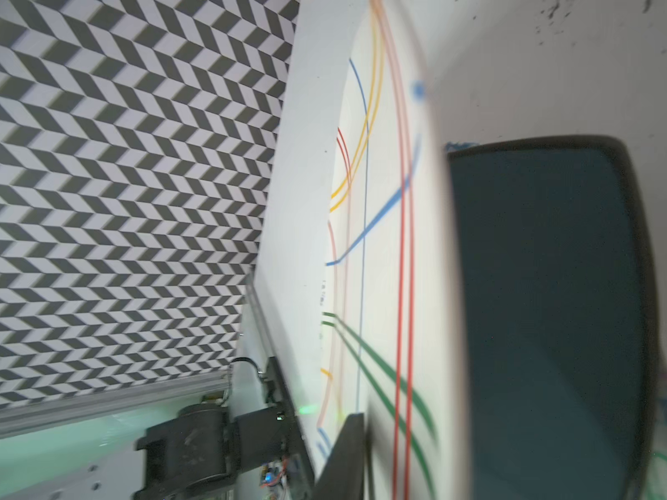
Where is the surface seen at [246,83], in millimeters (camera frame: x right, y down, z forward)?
(-121, -222, 424)

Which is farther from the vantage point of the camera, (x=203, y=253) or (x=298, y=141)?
(x=203, y=253)

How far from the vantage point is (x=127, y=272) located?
50.0cm

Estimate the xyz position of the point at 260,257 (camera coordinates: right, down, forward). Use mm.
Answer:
(-128, 15, 524)

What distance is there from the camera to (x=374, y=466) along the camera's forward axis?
7.9 centimetres

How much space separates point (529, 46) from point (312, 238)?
256mm

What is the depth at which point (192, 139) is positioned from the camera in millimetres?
436

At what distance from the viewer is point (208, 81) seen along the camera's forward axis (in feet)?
1.345

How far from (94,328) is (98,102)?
35.2cm

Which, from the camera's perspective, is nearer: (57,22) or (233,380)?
(57,22)

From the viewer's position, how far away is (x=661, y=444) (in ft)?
0.289

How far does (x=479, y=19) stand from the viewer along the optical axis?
15.8cm

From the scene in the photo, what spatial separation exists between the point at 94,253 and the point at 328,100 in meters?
0.420

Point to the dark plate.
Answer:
(553,303)

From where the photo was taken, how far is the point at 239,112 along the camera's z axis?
1.438 ft

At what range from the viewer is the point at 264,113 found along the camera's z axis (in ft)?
1.475

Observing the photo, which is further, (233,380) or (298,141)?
(233,380)
